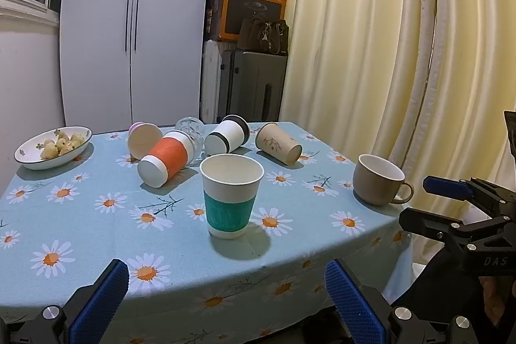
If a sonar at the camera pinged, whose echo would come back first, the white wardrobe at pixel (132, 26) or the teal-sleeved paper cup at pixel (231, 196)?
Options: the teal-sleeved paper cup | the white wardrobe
the teal-sleeved paper cup
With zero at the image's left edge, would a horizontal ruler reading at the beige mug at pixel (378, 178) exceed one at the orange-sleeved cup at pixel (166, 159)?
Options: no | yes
yes
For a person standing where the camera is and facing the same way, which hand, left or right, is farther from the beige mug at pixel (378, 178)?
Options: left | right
left
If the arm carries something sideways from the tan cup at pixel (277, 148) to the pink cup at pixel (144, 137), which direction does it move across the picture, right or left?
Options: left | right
left
